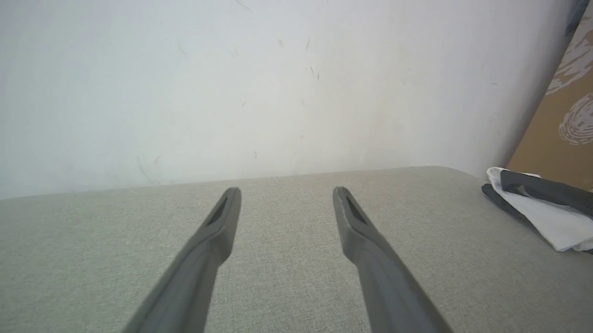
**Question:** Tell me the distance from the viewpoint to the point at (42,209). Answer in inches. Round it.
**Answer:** roughly 12 in

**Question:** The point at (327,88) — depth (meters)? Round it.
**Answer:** roughly 0.57 m

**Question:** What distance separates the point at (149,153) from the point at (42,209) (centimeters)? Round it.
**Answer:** roughly 22 cm

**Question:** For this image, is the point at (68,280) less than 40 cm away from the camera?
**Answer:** yes

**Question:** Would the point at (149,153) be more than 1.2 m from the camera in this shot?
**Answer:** no

